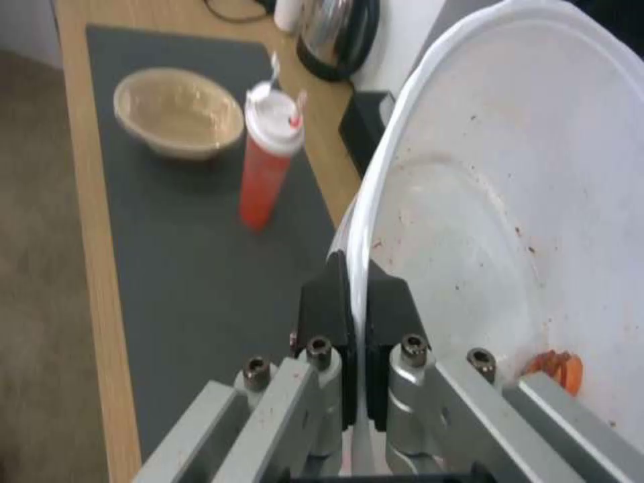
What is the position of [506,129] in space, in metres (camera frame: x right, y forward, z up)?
(0.110, 0.194, 0.052)

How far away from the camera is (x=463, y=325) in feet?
0.684

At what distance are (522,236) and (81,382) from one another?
1342 millimetres

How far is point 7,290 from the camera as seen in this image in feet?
3.610

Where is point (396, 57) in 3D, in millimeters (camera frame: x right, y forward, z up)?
(179, 795, 343)

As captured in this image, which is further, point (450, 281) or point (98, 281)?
point (98, 281)

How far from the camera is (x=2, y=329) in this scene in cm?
105.4

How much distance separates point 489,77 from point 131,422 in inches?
19.36

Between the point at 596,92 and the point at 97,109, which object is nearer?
the point at 596,92

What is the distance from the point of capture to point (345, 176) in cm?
78.2

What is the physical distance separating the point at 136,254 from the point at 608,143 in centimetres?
57.1

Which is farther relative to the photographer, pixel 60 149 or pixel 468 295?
pixel 60 149

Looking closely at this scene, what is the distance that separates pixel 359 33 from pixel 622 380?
0.796 metres

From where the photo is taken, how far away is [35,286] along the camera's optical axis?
3.735 ft

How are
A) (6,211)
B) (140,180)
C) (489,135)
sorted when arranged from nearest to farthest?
(489,135) < (140,180) < (6,211)

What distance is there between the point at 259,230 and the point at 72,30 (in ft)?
1.609

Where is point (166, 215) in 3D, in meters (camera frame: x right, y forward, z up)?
(-0.274, 0.561, 0.037)

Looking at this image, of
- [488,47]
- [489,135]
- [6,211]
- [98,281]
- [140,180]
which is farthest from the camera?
[6,211]

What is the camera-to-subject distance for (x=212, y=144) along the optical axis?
0.583 meters

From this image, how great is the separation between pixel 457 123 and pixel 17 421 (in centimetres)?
135.2

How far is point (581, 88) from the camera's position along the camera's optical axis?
17.9 centimetres

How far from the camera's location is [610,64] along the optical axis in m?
0.170

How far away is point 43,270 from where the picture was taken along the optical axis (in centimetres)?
116.7
